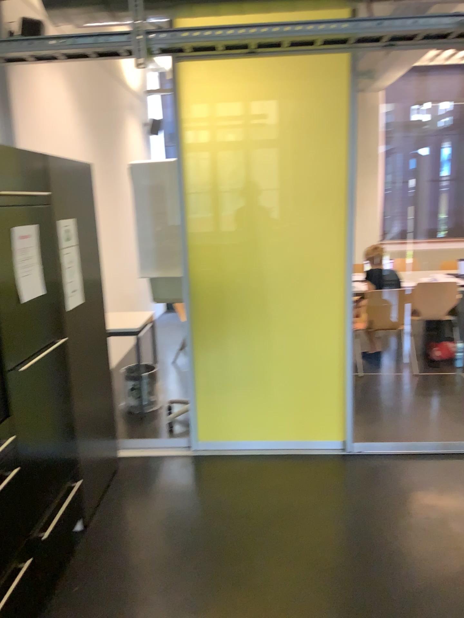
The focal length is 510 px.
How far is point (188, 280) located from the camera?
323 centimetres

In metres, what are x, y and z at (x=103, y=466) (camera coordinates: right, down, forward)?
(-0.76, 0.98, 3.06)

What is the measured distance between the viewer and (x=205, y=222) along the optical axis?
3174 millimetres

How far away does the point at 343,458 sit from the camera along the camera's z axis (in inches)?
129

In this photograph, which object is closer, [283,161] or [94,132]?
[283,161]

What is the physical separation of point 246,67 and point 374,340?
279 cm

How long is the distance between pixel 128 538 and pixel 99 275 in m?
1.47

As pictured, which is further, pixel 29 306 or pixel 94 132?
pixel 94 132

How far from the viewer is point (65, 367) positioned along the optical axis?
248cm

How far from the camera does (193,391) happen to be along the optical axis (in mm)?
3396

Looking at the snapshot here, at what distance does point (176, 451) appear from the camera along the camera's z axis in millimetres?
3422

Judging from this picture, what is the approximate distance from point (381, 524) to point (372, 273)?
2.50 metres

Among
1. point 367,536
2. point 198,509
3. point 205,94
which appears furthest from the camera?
point 205,94

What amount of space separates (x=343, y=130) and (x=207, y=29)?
42.1 inches

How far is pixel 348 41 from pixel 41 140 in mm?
2357

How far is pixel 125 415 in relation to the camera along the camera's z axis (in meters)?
4.06

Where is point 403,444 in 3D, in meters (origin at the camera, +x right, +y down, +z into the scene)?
(1.13, 0.93, 3.36)

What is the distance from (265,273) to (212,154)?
0.79m

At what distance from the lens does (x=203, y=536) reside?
256 cm

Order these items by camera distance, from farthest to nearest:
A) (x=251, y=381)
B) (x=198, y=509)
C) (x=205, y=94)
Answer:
1. (x=251, y=381)
2. (x=205, y=94)
3. (x=198, y=509)

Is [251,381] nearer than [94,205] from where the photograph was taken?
Yes

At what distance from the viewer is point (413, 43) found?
2348 mm

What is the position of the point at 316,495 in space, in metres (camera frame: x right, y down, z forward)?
(0.48, 1.09, 2.89)
